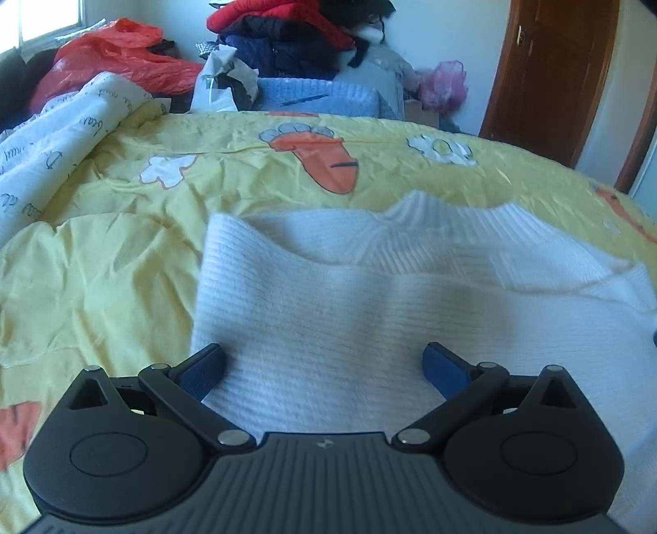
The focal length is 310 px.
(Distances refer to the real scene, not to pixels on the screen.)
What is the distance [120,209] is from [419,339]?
247 millimetres

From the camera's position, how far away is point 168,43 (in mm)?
1507

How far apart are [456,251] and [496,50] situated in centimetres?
206.9

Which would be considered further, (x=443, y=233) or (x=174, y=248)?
(x=443, y=233)

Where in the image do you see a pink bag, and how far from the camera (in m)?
(445, 82), 1.384 m

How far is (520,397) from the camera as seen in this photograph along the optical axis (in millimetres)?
78

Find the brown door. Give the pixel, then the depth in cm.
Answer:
(546, 78), 133.1 cm

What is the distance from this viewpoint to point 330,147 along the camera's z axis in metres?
0.311

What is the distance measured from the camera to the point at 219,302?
0.478ft

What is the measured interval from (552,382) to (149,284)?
202mm

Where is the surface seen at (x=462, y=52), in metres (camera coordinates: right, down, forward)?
(0.878, -1.395, 1.418)

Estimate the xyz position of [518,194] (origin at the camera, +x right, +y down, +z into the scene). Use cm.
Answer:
(22.9, -9.2, 30.1)

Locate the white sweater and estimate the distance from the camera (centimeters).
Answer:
(369,311), 16.0 centimeters

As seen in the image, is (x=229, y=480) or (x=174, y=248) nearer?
(x=229, y=480)

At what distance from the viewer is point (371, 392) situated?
127mm

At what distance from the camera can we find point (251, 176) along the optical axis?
25.0cm

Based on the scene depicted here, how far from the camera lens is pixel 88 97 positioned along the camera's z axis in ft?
0.840

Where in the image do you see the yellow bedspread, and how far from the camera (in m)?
[102,279], 0.160 m

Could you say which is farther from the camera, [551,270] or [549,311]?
[551,270]

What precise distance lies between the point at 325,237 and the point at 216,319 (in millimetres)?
100

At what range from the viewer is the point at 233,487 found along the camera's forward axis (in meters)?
0.044
